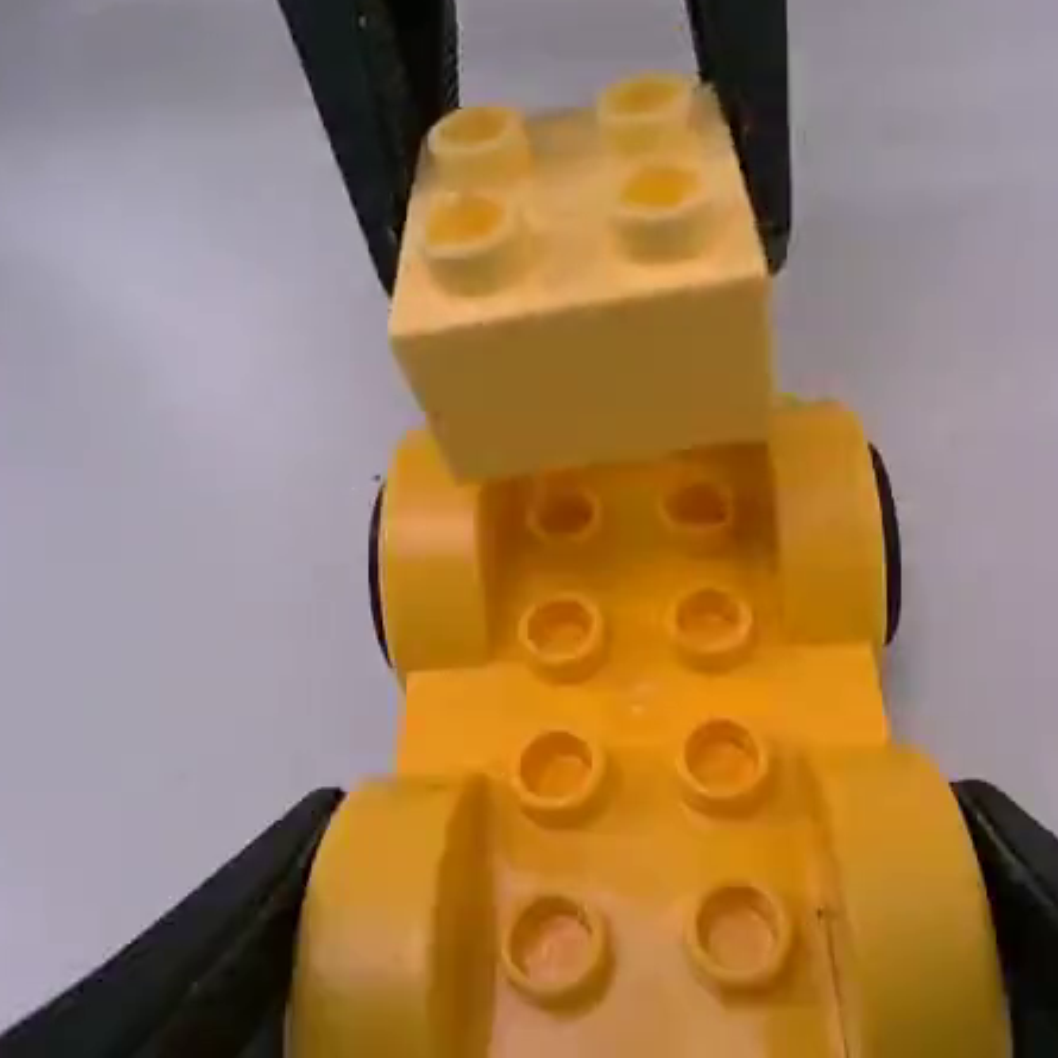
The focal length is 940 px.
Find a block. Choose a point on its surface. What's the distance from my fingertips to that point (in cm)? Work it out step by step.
Where the fingertips would meet: pixel (663, 840), depth ~ 9.5 cm
Block: pixel (583, 307), depth ~ 7.7 cm
Forward = object depth - fingertip depth = 7.7 - 9.5 = -1.8 cm
Right of the fingertips ~ -0.7 cm
Down from the fingertips ~ -5.0 cm
Straight-line distance = sqrt(forward**2 + right**2 + down**2) = sqrt((-1.8)**2 + (-0.7)**2 + (-5.0)**2) = 5.4 cm
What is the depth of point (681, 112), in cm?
8.8
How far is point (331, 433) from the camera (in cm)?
16.7
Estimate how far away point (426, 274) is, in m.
0.08
